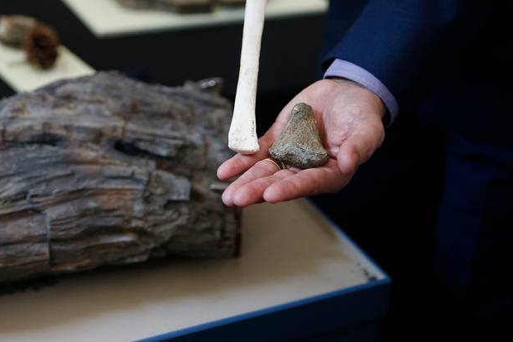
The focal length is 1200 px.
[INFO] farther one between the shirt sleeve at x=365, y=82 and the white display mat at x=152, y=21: The white display mat
